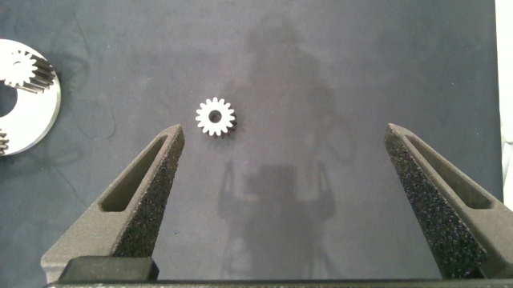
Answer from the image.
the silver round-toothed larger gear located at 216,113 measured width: 3.9 cm
